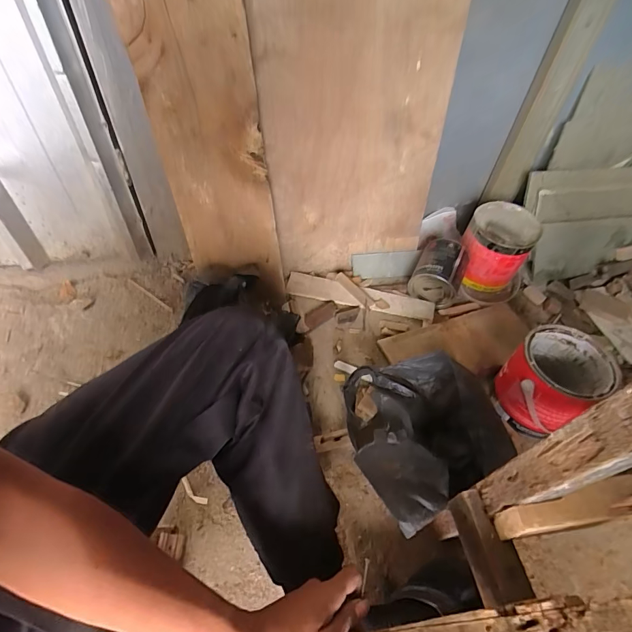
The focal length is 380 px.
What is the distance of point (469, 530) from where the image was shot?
45.3 cm

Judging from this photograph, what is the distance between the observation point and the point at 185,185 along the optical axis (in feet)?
2.23

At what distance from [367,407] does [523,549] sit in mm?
329

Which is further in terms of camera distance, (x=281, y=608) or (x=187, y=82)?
(x=187, y=82)

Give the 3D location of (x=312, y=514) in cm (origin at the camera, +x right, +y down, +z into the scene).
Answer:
(-0.5, 24.0, 45.9)

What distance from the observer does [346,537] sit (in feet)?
2.00

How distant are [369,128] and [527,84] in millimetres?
373

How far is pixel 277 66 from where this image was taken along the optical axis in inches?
24.93

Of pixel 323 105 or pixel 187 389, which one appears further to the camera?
pixel 323 105

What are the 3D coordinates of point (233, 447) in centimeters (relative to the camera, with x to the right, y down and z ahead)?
(-9.9, 15.9, 45.9)

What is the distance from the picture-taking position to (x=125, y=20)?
0.53m

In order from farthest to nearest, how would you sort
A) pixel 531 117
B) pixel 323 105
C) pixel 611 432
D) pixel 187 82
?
pixel 531 117 → pixel 323 105 → pixel 187 82 → pixel 611 432

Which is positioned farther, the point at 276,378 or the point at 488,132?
the point at 488,132

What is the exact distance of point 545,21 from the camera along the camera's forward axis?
713 mm

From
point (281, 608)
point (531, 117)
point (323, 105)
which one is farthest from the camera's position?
point (531, 117)

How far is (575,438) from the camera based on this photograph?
1.043 feet

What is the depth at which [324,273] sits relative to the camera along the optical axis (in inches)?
37.87

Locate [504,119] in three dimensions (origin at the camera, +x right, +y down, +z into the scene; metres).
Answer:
(0.432, -0.449, 0.867)

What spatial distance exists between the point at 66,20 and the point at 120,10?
0.18 m

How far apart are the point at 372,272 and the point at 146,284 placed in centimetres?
57.6

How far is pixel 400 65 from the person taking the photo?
678 millimetres

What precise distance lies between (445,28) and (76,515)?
0.85 metres

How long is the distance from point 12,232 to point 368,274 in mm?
858
